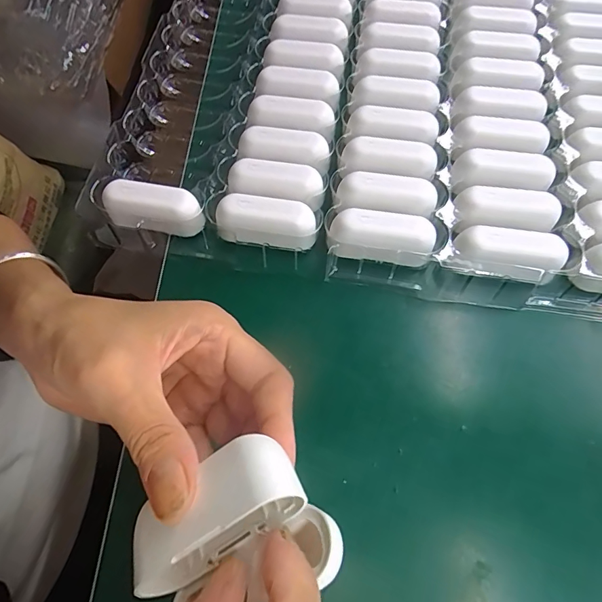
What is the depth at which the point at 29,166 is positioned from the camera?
80.6cm

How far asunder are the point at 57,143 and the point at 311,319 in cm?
88.2

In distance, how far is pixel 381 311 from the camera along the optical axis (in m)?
0.285

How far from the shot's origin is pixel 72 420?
30.8 centimetres

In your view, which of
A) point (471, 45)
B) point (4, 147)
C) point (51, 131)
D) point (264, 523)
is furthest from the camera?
point (51, 131)

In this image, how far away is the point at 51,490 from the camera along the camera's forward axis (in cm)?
29.4

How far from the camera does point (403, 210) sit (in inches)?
10.24

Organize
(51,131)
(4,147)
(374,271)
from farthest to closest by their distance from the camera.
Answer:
1. (51,131)
2. (4,147)
3. (374,271)

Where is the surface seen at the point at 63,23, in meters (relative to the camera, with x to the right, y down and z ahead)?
(-0.419, -0.490, 0.698)

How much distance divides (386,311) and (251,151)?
14.1 centimetres

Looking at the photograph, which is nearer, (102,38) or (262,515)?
(262,515)

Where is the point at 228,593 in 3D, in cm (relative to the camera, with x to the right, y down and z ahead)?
(-2.3, 9.1, 13.7)

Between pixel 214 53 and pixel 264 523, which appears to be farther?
pixel 214 53

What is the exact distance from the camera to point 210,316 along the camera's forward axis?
0.188 m

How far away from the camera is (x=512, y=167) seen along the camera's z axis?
275 millimetres

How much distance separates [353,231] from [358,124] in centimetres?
9.0

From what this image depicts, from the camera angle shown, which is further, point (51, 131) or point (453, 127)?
point (51, 131)

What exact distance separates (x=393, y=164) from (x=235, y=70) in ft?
0.526

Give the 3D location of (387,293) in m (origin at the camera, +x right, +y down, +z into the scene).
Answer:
(0.054, -0.006, 0.273)

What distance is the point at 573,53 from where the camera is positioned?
0.321m

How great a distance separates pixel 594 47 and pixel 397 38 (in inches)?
5.75

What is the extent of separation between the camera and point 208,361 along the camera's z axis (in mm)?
186

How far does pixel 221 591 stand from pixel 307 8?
386 millimetres
